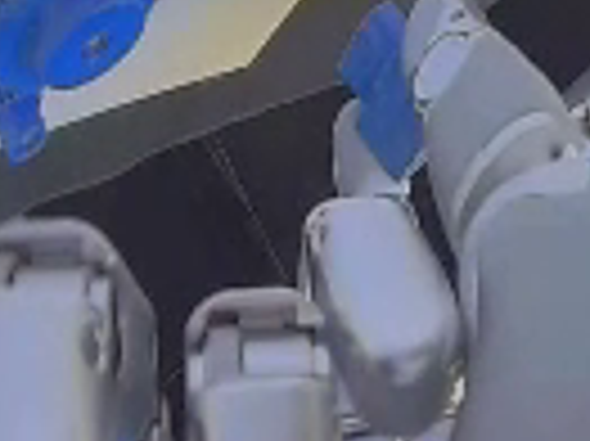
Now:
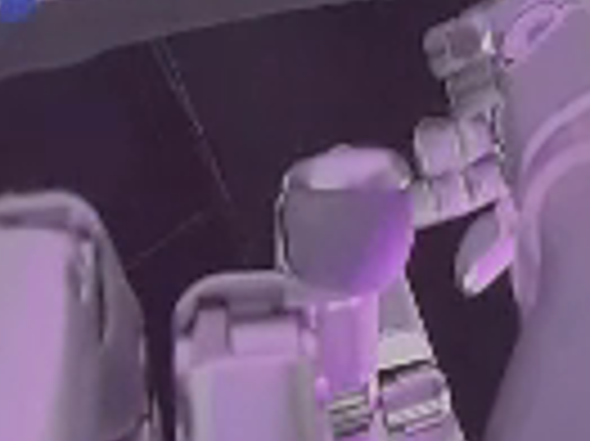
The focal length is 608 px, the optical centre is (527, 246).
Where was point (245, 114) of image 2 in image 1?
[300, 190]
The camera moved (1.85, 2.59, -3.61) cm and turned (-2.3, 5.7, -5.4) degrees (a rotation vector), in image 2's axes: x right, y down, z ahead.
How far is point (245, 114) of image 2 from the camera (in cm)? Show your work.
Same point in image 1: (300, 190)
Lens distortion: too large to triangulate
Depth by eye ≈ 95.5 cm
